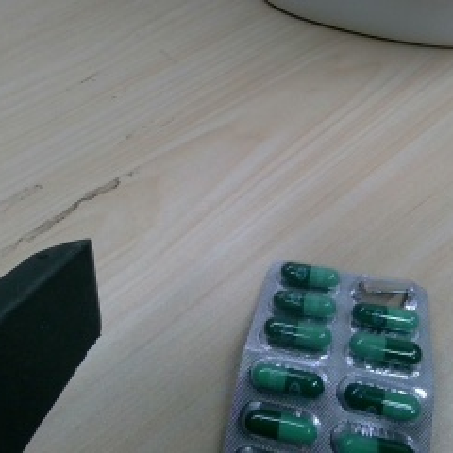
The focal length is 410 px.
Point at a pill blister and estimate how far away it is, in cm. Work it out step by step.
Location: (333, 387)
Endpoints: (242, 357), (431, 357)
Apparent span = 431 − 242 = 189 px
Real span ≈ 6.1 cm
Depth = focal length × real span / apparent span = 410 × 6.1 / 189 = 13.2 cm
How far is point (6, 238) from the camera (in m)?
0.18
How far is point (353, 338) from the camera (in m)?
0.13
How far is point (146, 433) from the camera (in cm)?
13.3
